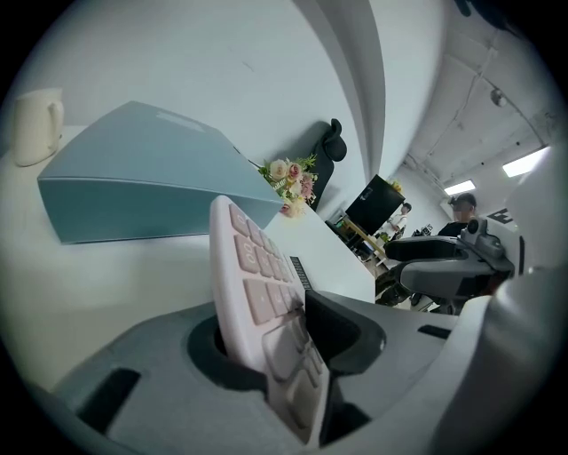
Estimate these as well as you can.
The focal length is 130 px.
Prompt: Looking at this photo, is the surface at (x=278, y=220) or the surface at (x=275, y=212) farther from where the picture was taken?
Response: That's the surface at (x=278, y=220).

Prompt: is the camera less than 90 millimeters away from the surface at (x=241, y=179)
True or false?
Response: False

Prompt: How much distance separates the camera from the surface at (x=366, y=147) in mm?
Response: Maybe 1202 millimeters.

